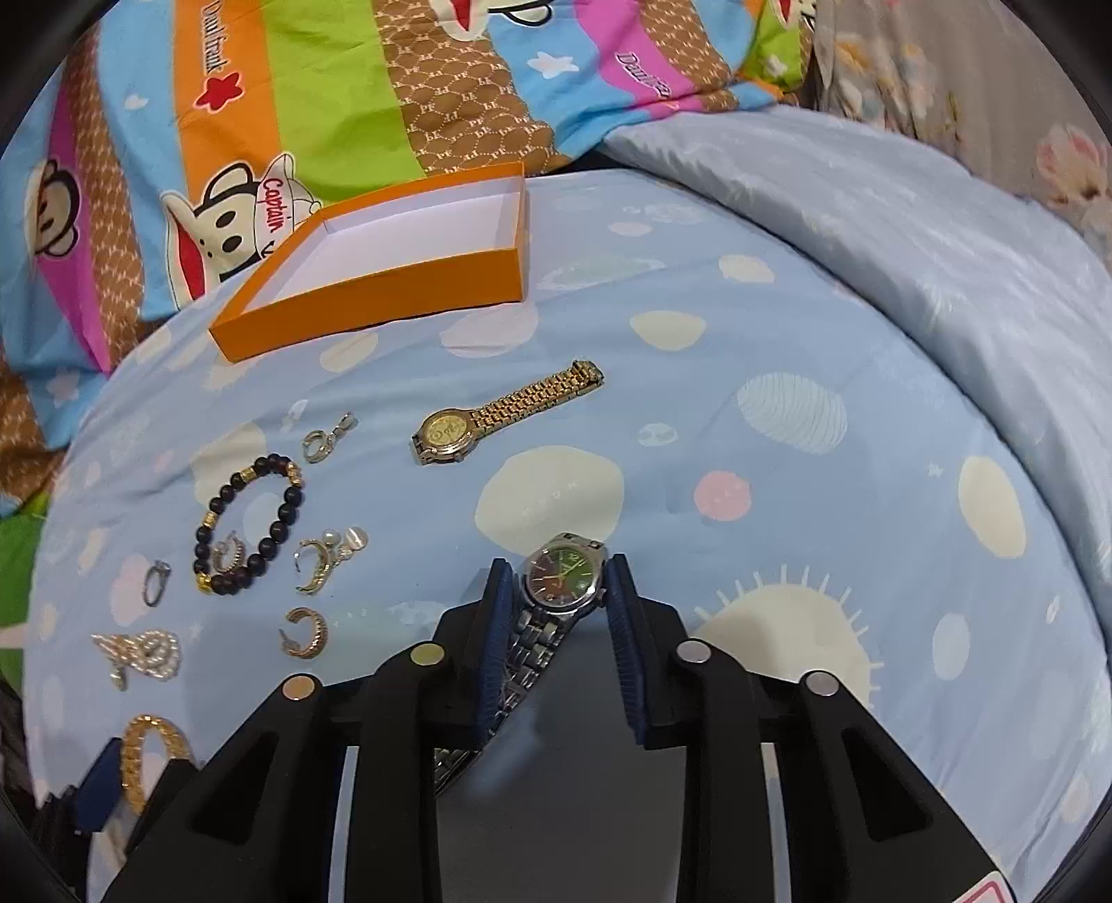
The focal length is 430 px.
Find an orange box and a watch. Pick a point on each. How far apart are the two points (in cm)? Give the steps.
Orange box: at (438, 242), depth ≈ 28.0 cm
Watch: at (450, 434), depth ≈ 15.9 cm
Difference across the image ≈ 16.2 cm
Depth difference = 28.0 − 15.9 = 12.1 cm
Total distance = √(difference across the image² + depth difference²) = √(16.2² + 12.1²) = 20.2 cm
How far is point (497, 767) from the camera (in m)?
0.095
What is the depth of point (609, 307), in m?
0.205
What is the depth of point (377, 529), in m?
0.142
